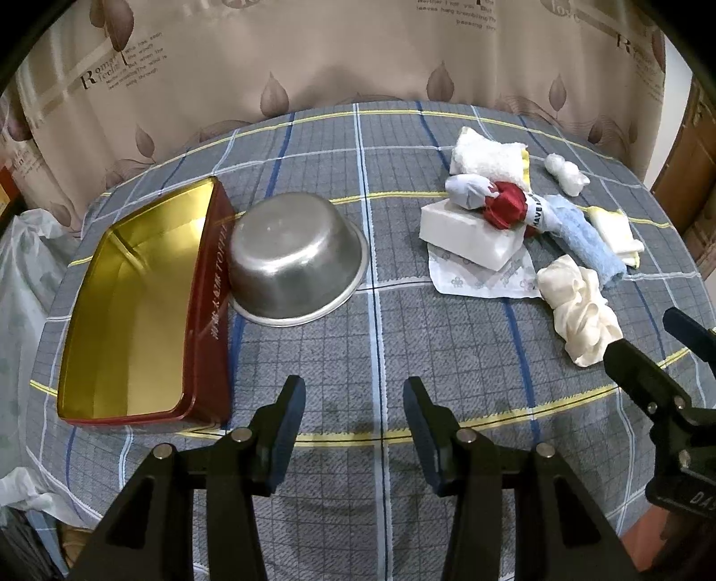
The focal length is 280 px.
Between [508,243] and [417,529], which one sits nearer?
[417,529]

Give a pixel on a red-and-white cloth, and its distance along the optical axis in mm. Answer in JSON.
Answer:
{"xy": [504, 206], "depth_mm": 143}

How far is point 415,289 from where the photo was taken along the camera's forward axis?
0.202 meters

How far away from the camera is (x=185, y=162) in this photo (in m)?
0.361

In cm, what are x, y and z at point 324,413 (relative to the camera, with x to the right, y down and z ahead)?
(-1.8, 6.7, 16.4)

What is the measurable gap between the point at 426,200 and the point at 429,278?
9.9 centimetres

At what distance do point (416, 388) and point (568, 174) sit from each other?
1.155 ft

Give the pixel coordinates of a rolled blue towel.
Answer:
(586, 239)

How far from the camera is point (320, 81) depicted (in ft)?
1.089

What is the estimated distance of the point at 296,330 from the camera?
0.643 ft

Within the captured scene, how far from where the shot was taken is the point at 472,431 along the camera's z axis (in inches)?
2.96

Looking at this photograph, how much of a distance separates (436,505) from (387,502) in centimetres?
3.0

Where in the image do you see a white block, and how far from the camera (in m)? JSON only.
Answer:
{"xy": [470, 235], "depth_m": 0.174}

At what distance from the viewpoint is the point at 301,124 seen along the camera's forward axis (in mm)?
360

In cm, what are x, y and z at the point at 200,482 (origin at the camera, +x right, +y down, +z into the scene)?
(-4.7, 5.4, 6.3)

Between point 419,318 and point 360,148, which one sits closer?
point 419,318

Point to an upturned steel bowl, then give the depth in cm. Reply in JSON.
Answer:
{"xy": [296, 259], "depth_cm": 18.1}

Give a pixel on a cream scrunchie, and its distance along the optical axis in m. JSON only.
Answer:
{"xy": [577, 309], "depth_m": 0.153}

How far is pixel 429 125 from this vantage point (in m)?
0.342

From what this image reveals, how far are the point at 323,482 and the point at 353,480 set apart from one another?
18 millimetres

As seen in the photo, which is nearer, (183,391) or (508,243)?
(183,391)

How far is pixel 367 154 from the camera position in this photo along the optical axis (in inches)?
12.02

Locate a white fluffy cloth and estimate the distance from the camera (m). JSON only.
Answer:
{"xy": [488, 159], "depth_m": 0.202}
